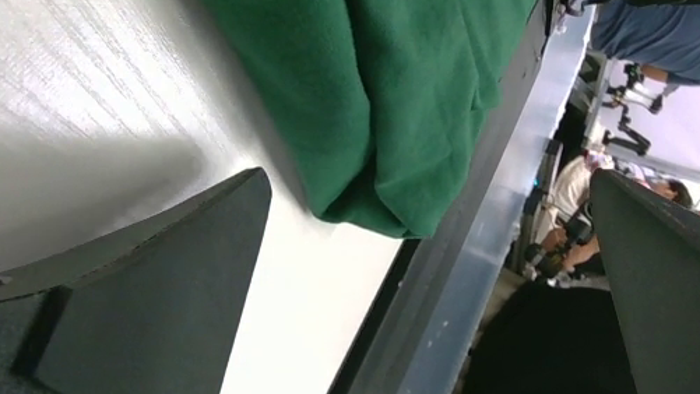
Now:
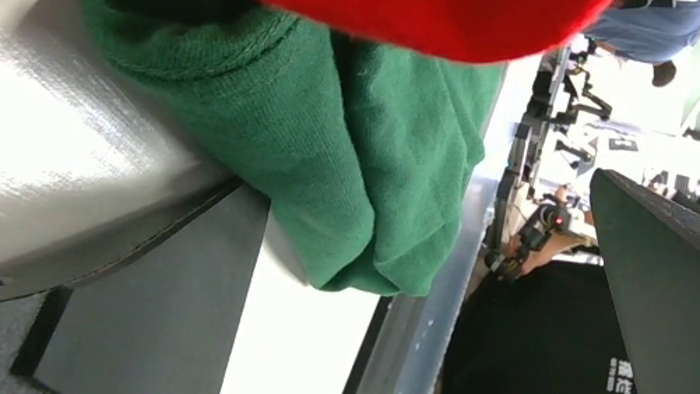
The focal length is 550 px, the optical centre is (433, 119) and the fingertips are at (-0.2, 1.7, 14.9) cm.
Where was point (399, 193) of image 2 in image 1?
[398, 82]
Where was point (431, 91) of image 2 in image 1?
out of view
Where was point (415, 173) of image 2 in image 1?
[415, 64]
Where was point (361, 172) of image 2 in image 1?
[351, 31]
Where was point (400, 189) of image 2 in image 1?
[398, 76]
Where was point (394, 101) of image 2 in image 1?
out of view
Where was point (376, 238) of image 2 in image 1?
[375, 147]
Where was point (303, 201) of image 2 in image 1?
[289, 57]
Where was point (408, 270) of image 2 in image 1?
[411, 201]
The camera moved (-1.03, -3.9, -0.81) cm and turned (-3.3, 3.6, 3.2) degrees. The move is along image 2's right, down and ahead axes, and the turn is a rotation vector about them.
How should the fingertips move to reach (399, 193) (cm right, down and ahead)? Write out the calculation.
In image 1: (398, 82)
Lens distortion: small
Corrected for the turn = (398, 82) rotated by (3.3, -3.6, -3.2) degrees = (360, 53)
Shift in y = 53 - 193 = -140 px
Pixels from centre = 53 - 119 = -66 px
Depth = (focal length * move down - pixels from centre * move ahead) / shift = (550 * (-3.9) - (-66) * (-0.81)) / (-140) = (-2145 - 53.46) / (-140) = -2198.46 / (-140) = 15.7 cm
Right of the camera = (x - centre x) * depth / focal length = (399 - 433) * 15.7 / 550 = -1.0 cm
Down from the camera = (y - centre y) * depth / focal length = (193 - 119) * 15.7 / 550 = 2.1 cm
From the fingertips = (right, down, depth) - fingertips = (-1.0, 2.1, 15.7) - (-0.2, 1.7, 14.9) = (-0.8, 0.4, 0.8) cm
Would the fingertips close on that exact spot? yes
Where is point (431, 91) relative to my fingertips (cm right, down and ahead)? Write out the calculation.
In image 1: out of view, so can't triangulate
Depth ~ 17.2 cm
Right of the camera = (x - centre x) * depth / focal length = (431 - 433) * 17.2 / 550 = -0.1 cm
Down from the camera = (y - centre y) * depth / focal length = (91 - 119) * 17.2 / 550 = -0.9 cm
From the fingertips = (right, down, depth) - fingertips = (-0.1, -0.9, 17.2) - (-0.2, 1.7, 14.9) = (0.1, -2.6, 2.3) cm
Would the fingertips close on that exact spot? no
